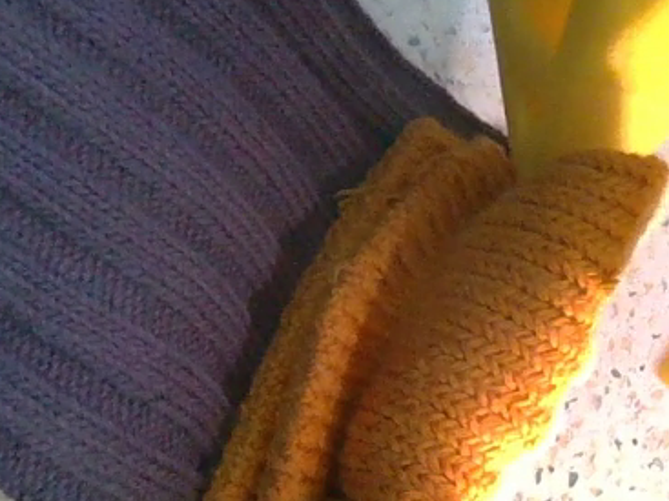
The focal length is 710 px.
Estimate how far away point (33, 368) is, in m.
0.08
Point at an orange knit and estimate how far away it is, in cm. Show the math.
Position in the image: (429, 348)
Edge pixels: (290, 308), (542, 434)
Apparent size = sqrt((542 - 290)^2 + (434 - 308)^2) = 282 px
Actual size: about 3.7 cm
Depth = focal length * actual size / apparent size = 710 * 3.7 / 282 = 9.3 cm
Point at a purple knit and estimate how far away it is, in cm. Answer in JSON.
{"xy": [92, 84], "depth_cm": 9.0}
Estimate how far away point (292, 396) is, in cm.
9.0
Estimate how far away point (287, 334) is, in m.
0.10
